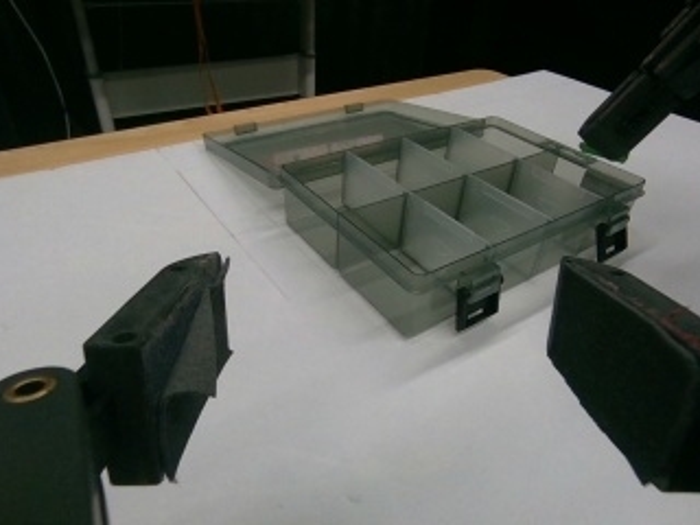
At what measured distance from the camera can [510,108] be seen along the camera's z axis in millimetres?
524

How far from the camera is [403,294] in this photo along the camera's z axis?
0.232 metres

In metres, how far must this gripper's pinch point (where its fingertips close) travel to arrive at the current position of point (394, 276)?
0.105

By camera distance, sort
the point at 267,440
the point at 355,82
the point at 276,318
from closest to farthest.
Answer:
the point at 267,440
the point at 276,318
the point at 355,82

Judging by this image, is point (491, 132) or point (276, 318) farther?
point (491, 132)

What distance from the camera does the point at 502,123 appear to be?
381mm

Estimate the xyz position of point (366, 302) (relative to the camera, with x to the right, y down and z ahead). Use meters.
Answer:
(0.009, 0.022, 0.258)

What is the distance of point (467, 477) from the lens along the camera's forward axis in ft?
0.596

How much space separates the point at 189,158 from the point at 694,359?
1.248 ft

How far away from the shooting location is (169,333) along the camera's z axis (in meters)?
0.071

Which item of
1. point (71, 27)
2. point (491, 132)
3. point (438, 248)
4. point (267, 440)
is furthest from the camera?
point (71, 27)

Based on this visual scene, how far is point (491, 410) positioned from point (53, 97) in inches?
68.08

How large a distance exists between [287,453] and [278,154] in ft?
0.892

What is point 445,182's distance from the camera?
0.288 m

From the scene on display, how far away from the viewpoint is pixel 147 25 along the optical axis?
1528 millimetres

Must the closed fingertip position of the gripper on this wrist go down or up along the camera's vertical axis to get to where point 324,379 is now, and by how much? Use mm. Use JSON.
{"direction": "down", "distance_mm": 45}

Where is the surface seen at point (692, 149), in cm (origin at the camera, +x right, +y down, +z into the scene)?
(32.8, -10.8, 45.7)

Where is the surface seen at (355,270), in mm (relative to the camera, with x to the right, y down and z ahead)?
(3, 4, 263)

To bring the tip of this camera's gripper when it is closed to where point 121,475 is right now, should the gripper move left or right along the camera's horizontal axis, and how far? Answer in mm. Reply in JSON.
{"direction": "left", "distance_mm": 42}

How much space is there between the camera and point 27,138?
150.7 cm

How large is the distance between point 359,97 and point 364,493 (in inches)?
19.35

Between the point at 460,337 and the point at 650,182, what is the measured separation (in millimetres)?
273

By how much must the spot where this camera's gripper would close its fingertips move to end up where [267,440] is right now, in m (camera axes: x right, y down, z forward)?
(-0.041, 0.064, 0.075)

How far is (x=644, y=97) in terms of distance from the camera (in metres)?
0.231

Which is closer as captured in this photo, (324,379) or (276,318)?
(324,379)

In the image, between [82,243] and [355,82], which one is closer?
[82,243]

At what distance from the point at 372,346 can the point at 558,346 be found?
5.50 inches
